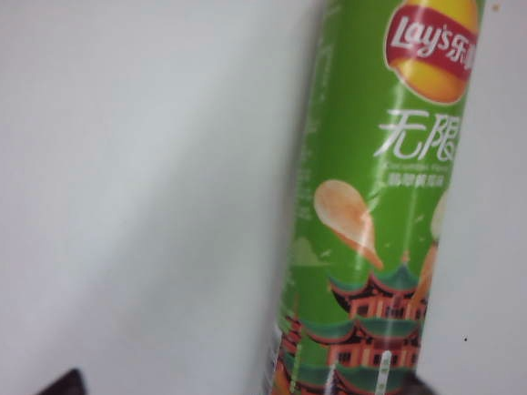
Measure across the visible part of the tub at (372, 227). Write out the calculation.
Physical size ≈ 5.6 cm
Edge pixels: (295, 204), (440, 229)
Apparent size = √((440 - 295)² + (229 - 204)²) = 147 px
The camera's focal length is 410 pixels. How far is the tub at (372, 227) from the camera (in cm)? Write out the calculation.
Distance from the camera = focal length · physical size / apparent size = 410 · 5.6 / 147 = 15.6 cm
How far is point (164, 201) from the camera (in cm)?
21.8
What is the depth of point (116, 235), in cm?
21.8
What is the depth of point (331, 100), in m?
0.156
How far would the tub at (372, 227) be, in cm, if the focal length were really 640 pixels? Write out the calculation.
Distance from the camera = focal length · physical size / apparent size = 640 · 5.6 / 147 = 24.4 cm
